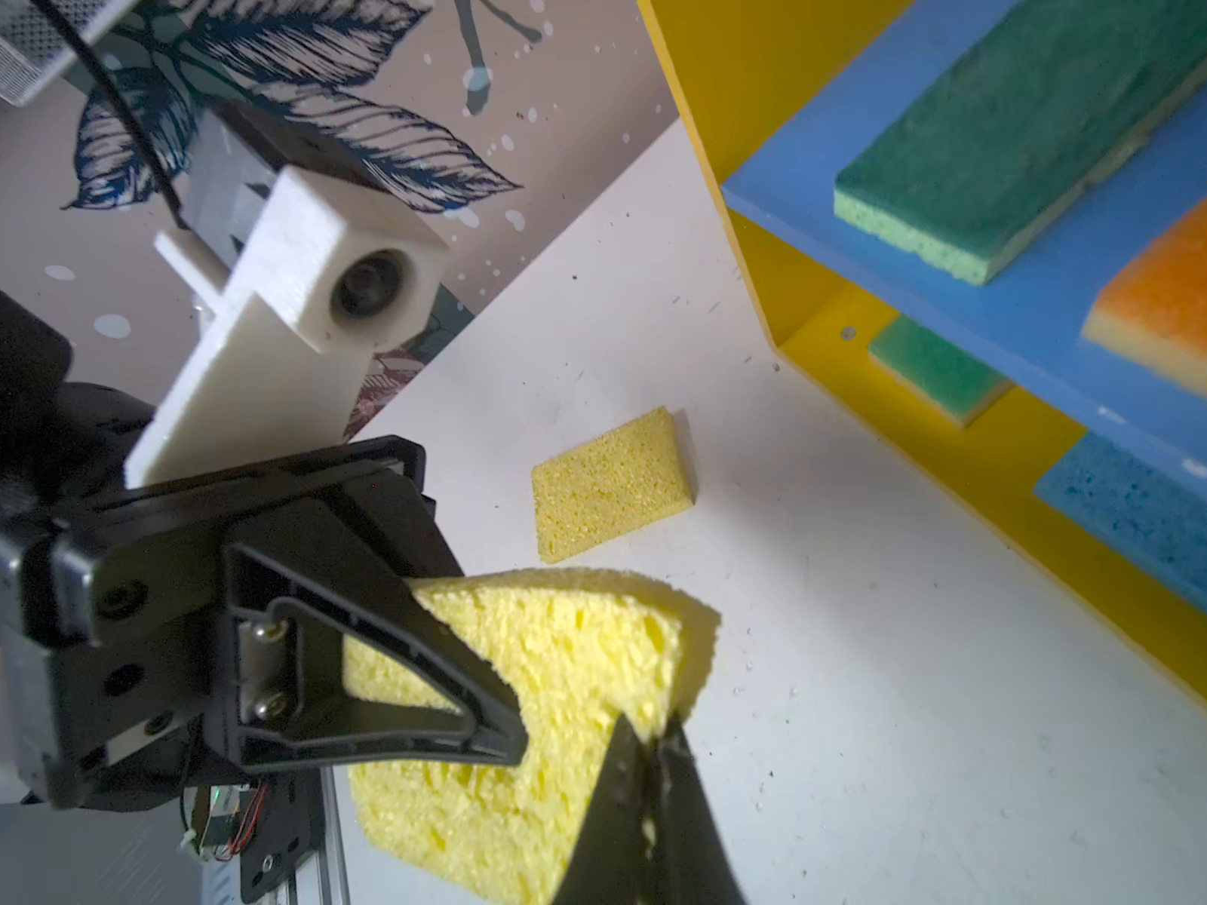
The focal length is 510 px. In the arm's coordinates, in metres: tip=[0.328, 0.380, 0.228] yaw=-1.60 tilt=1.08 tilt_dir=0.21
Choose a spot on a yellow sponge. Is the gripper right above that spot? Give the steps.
Yellow sponge: at (607, 488)
Where the gripper would land: (807, 767)
Offset right in the picture: about -0.114 m
Offset up in the picture: about 0.168 m
Picture right, in the arm's axes = (cos(yaw), sin(yaw)) = (cos(-1.60), sin(-1.60)) = (-0.029, -1.000)
Picture up, in the arm's axes = (-sin(yaw), cos(yaw)) = (1.000, -0.029)
Move = offset right * picture right + offset up * picture up = -0.114 * (-0.029, -1.000) + 0.168 * (1.000, -0.029) = (0.171, 0.109) m
New position = tip + move = (0.328, 0.380) + (0.171, 0.109) = (0.499, 0.489) m
Length of the move = sqrt(0.171^2 + 0.109^2) = 0.203 m
Lined up (within 0.02 m)? 0.203 >= 0.02, so no
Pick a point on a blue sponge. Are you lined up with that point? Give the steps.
Blue sponge: at (1125, 504)
Where the gripper would land: (807, 767)
Offset right in the picture: about 0.160 m
Offset up in the picture: about 0.092 m
Picture right, in the arm's axes = (cos(yaw), sin(yaw)) = (cos(-1.60), sin(-1.60)) = (-0.029, -1.000)
Picture up, in the arm's axes = (-sin(yaw), cos(yaw)) = (1.000, -0.029)
Move = offset right * picture right + offset up * picture up = 0.160 * (-0.029, -1.000) + 0.092 * (1.000, -0.029) = (0.087, -0.163) m
New position = tip + move = (0.328, 0.380) + (0.087, -0.163) = (0.415, 0.217) m
Length of the move = sqrt(0.087^2 + (-0.163)^2) = 0.185 m
Lined up (within 0.02 m)? 0.185 >= 0.02, so no
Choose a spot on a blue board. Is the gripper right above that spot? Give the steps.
Blue board: at (1015, 322)
Where the gripper would land: (807, 767)
Offset right in the picture: about 0.108 m
Offset up in the picture: about 0.113 m
Picture right, in the arm's axes = (cos(yaw), sin(yaw)) = (cos(-1.60), sin(-1.60)) = (-0.029, -1.000)
Picture up, in the arm's axes = (-sin(yaw), cos(yaw)) = (1.000, -0.029)
Move = offset right * picture right + offset up * picture up = 0.108 * (-0.029, -1.000) + 0.113 * (1.000, -0.029) = (0.110, -0.111) m
New position = tip + move = (0.328, 0.380) + (0.110, -0.111) = (0.438, 0.269) m
Length of the move = sqrt(0.110^2 + (-0.111)^2) = 0.156 m
Lined up (within 0.02 m)? 0.156 >= 0.02, so no
